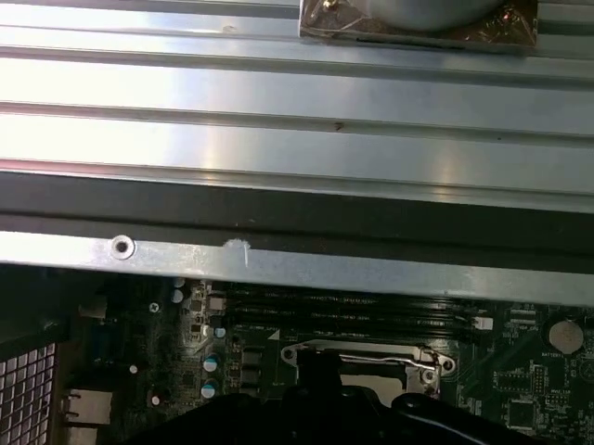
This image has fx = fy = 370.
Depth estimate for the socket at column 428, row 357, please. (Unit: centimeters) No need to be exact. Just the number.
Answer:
22
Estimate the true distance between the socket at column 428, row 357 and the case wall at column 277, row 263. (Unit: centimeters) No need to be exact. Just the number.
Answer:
18
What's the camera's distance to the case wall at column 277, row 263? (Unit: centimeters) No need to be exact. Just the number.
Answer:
7
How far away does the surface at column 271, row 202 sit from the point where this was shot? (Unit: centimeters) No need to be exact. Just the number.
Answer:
7
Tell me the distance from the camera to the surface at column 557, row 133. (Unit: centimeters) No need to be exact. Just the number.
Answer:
25
